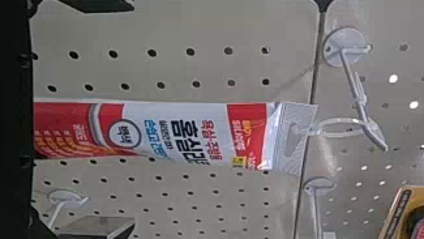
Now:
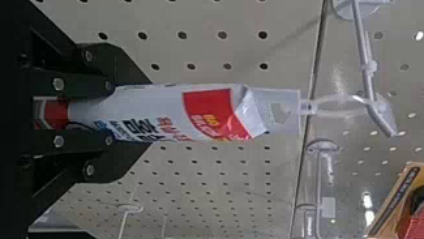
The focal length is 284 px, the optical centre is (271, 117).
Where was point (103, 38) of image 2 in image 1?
[125, 88]
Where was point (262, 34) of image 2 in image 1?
[265, 81]
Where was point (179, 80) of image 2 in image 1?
hidden
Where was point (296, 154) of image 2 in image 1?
[292, 195]
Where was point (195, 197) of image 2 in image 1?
out of view
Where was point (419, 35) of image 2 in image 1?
[394, 78]
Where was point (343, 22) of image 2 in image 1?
[333, 69]
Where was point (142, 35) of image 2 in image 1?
[161, 85]
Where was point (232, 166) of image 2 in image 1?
[232, 210]
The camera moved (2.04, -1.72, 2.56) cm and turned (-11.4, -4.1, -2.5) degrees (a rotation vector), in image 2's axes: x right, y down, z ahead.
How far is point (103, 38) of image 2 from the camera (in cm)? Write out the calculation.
In image 1: (125, 88)
Lens distortion: small
With the camera's turn undone = (125, 88) rotated by (11.4, 4.1, 2.5) degrees = (147, 25)
Disparity in x = 147 - 103 = 44 px
Pixels from centre = 147 - 271 = -124 px
Depth = (focal length * move right - pixels from centre * move ahead) / disparity = (284 * 2.04 - (-124) * 2.56) / 44 = (579.36 - (-317.44)) / 44 = 896.8 / 44 = 20.4 cm
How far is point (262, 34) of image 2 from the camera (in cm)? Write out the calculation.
In image 1: (265, 81)
Lens distortion: small
With the camera's turn undone = (265, 81) rotated by (11.4, 4.1, 2.5) degrees = (289, 21)
Disparity in x = 289 - 262 = 27 px
Pixels from centre = 289 - 271 = 18 px
Depth = (focal length * move right - pixels from centre * move ahead) / disparity = (284 * 2.04 - 18 * 2.56) / 27 = (579.36 - 46.08) / 27 = 533.28 / 27 = 19.8 cm
